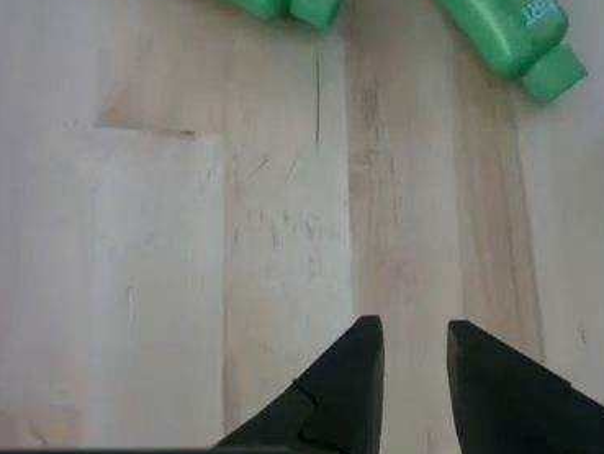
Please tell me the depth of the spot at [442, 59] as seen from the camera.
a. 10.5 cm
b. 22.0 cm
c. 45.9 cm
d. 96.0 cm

b

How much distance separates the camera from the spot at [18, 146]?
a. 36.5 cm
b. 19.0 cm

b

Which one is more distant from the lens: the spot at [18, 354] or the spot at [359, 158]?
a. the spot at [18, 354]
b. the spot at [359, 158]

b

